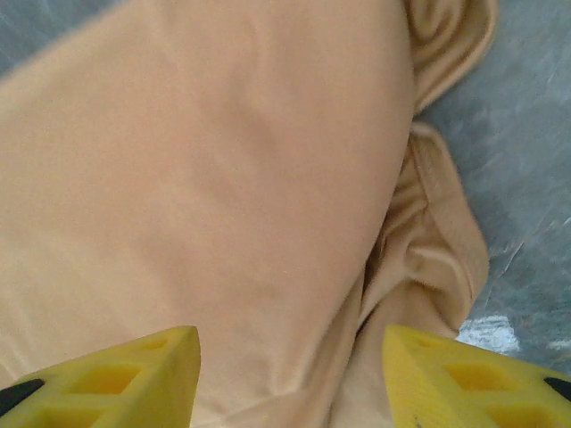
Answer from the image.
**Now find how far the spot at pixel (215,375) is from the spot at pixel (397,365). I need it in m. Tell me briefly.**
Straight line: 0.128 m.

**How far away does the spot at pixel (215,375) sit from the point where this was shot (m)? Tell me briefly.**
0.181 m or so.

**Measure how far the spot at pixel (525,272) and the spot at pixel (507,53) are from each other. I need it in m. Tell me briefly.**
They're about 0.080 m apart.

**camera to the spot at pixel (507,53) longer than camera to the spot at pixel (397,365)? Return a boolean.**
True

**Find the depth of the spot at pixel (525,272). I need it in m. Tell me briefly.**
I'd estimate 0.132 m.

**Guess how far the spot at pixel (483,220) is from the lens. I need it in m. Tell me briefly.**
It's about 0.134 m away.

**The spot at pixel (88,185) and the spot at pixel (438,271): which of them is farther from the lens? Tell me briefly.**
Probably the spot at pixel (88,185).

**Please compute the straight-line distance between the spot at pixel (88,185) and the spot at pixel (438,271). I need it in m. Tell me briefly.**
0.202 m

